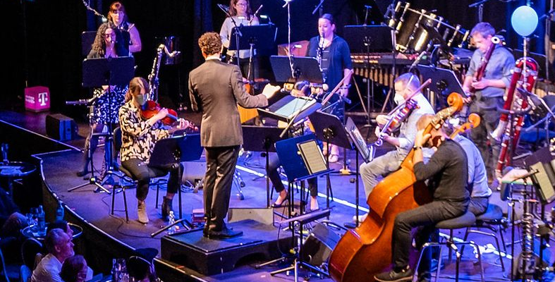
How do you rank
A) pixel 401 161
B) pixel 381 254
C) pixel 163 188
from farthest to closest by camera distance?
pixel 163 188, pixel 401 161, pixel 381 254

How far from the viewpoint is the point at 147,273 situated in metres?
14.0

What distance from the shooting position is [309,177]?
15.5 meters

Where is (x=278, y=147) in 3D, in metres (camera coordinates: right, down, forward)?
(0.01, 0.06, 15.50)

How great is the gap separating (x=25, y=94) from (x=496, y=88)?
13859 mm

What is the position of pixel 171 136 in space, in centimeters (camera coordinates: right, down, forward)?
(-114, -5, 1772)

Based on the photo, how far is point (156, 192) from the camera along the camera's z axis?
815 inches

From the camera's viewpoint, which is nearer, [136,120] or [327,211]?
[327,211]

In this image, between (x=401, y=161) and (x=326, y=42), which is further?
(x=326, y=42)

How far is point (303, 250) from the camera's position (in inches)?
600

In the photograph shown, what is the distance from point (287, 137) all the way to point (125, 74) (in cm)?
386

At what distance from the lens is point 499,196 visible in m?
16.5

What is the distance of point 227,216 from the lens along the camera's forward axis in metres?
17.6

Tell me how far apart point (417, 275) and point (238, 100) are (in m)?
2.30

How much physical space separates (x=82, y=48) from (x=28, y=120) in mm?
3263

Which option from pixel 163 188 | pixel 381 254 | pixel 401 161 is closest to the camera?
pixel 381 254

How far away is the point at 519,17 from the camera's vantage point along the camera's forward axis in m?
21.1

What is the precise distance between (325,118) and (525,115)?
4.73 m

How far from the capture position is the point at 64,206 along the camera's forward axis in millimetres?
19541

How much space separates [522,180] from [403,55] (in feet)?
37.4

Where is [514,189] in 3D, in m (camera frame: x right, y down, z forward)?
(2.58, 0.53, 18.03)

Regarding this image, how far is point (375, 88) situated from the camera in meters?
30.0

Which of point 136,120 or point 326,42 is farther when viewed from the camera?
point 326,42
